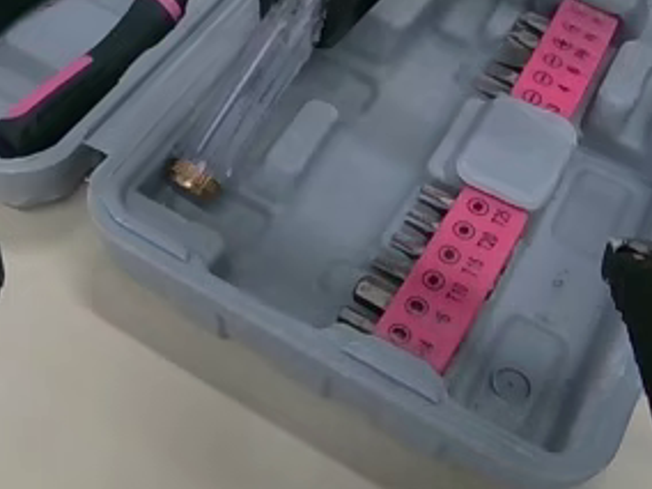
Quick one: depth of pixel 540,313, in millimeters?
~208 mm
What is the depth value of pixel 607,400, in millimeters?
~185 mm
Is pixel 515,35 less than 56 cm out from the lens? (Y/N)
Y
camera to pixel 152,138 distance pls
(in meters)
~0.209 m
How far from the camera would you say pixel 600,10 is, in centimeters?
~25.5 cm
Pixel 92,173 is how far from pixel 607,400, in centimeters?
~11.8 cm
